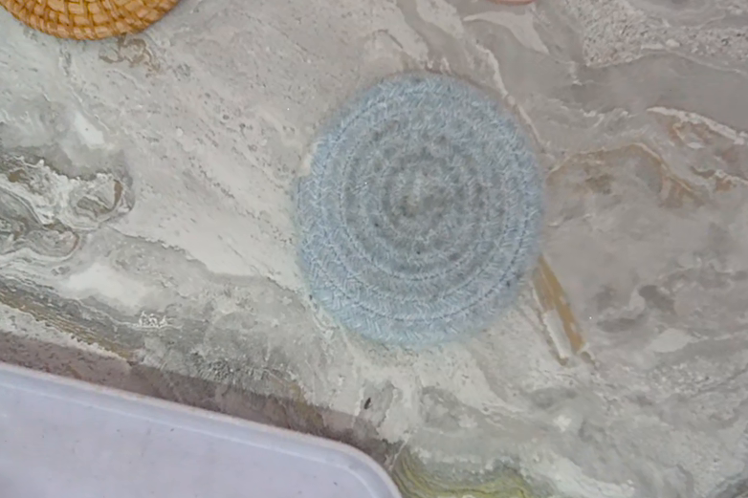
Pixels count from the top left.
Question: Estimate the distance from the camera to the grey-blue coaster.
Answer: 27.0 centimeters

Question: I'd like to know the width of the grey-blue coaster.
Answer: 10.2 centimeters

